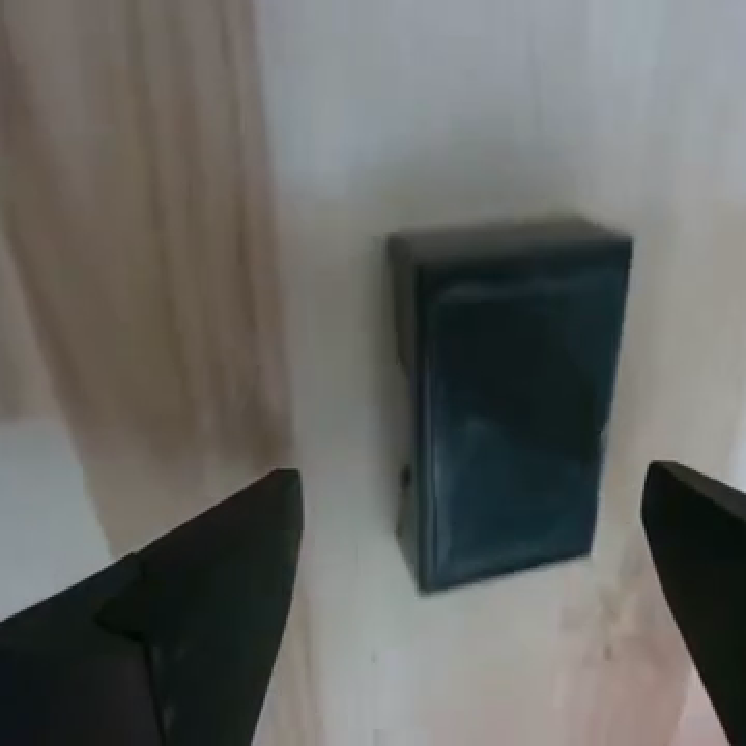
For my lab report, what is the width of the black rectangle at (508, 405)?
A: 16.3 cm
B: 3.4 cm
C: 7.5 cm
B
So how far away from us is the black rectangle at (508, 405) in this picture?
A: 20.4 cm
B: 5.6 cm
C: 10.7 cm
C
How long is the black rectangle at (508, 405) at its longest point?
A: 6.2 cm
B: 10.1 cm
A
